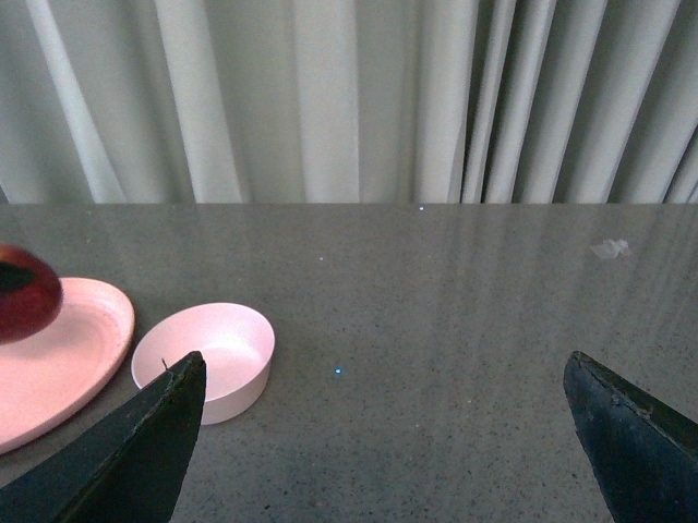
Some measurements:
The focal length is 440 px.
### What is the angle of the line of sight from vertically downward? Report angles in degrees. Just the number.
58

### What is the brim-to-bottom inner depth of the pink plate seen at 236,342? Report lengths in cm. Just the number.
4

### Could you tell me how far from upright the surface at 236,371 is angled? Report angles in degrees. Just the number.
88

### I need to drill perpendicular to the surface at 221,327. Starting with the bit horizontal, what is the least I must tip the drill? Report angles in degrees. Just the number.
28

